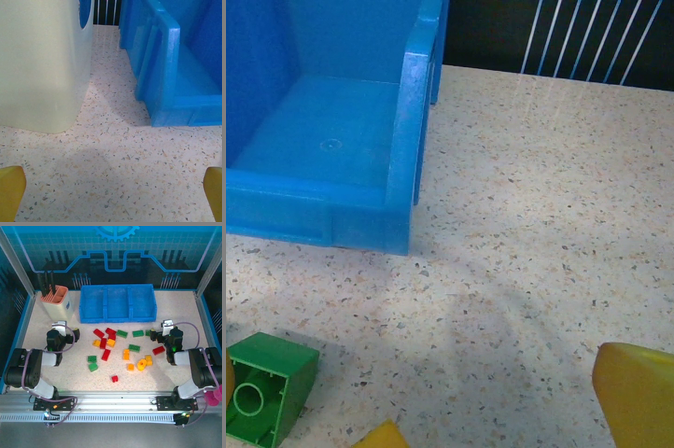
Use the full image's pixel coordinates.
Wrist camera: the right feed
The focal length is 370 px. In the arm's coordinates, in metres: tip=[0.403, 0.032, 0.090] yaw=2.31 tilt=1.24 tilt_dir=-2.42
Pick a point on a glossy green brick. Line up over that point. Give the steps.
Glossy green brick: pixel (270, 387)
Spot straight below the gripper: (404, 421)
Gap right in the picture ≈ -0.053 m
Gap up in the picture ≈ 0.015 m
Picture right, in the arm's axes = (cos(yaw), sin(yaw)) = (cos(2.31), sin(2.31)) = (-0.674, 0.739)
Picture up, in the arm's axes = (-sin(yaw), cos(yaw)) = (-0.739, -0.674)
Move = gap right × picture right + gap up × picture up = -0.053 × (-0.674, 0.739) + 0.015 × (-0.739, -0.674) = (0.025, -0.049) m
New position = tip + move = (0.403, 0.032) + (0.025, -0.049) = (0.428, -0.017) m
Distance to move = √(0.025² + (-0.049)²) = 0.055 m
Lined up before the move (within 0.02 m)? 0.055 ≥ 0.02, so no
